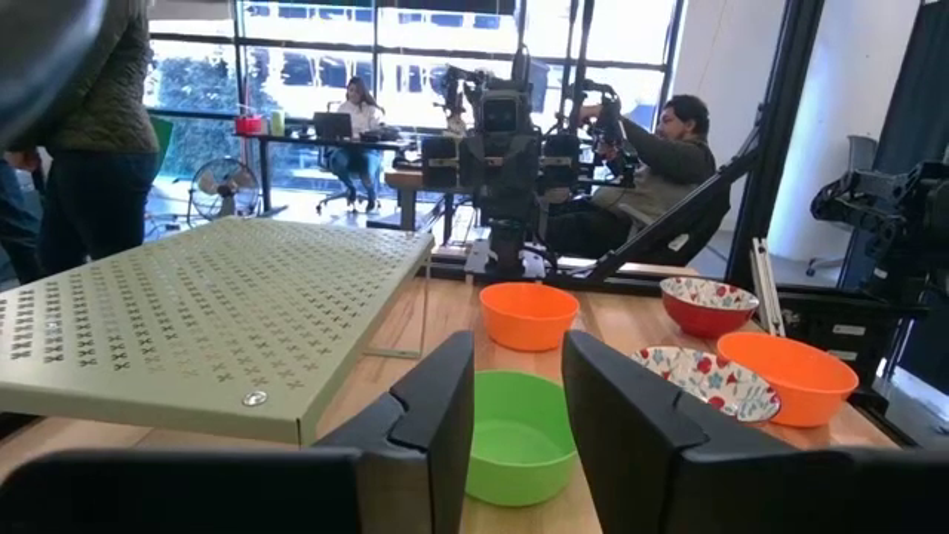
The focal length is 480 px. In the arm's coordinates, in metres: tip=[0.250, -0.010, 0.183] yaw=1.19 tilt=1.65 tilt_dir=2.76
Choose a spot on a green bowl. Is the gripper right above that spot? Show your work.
Green bowl: at (510, 430)
Where the gripper would land: below the image
Offset right in the image ≈ 0.022 m
Offset up in the image ≈ 0.250 m
Image right, in the arm's axes = (cos(yaw), sin(yaw)) = (cos(1.19), sin(1.19)) = (0.372, 0.928)
Image up, in the arm's axes = (-sin(yaw), cos(yaw)) = (-0.928, 0.372)
Move = offset right * image right + offset up * image up = 0.022 * (0.372, 0.928) + 0.250 * (-0.928, 0.372) = (-0.224, 0.113) m
New position = tip + move = (0.250, -0.010) + (-0.224, 0.113) = (0.026, 0.103) m
Length of the move = sqrt((-0.224)^2 + 0.113^2) = 0.251 m
Lined up (within 0.02 m)? 0.251 >= 0.02, so no
